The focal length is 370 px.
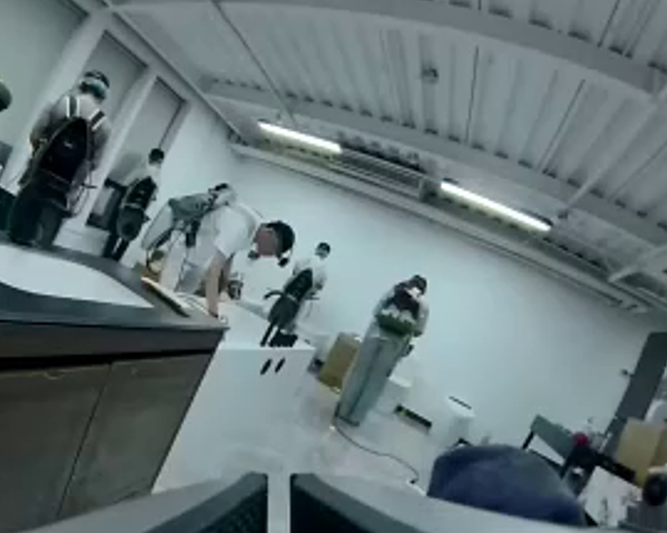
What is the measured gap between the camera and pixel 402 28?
223.7cm

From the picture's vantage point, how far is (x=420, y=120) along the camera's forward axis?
370.7cm

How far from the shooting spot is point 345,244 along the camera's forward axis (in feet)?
16.26

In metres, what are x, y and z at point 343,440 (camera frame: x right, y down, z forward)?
(0.112, 1.433, 2.930)

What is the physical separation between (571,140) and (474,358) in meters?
2.70

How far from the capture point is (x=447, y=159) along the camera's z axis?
147.91 inches

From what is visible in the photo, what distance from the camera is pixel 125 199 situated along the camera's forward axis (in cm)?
397.5

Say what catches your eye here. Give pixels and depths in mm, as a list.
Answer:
- doors (50, 442): 496 mm

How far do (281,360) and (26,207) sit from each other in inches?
65.48

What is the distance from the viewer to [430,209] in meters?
4.72

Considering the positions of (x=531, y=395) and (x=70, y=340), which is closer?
(x=70, y=340)

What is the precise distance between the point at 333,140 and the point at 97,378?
14.467 ft

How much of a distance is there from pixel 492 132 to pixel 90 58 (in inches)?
161.36

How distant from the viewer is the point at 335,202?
16.614 feet

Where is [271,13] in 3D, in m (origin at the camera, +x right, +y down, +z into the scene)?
(-0.459, -2.173, 2.872)

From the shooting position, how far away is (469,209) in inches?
186.33

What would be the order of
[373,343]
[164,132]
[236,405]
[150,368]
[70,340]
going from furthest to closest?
[164,132] > [373,343] > [236,405] > [150,368] > [70,340]

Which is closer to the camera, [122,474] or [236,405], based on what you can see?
[122,474]
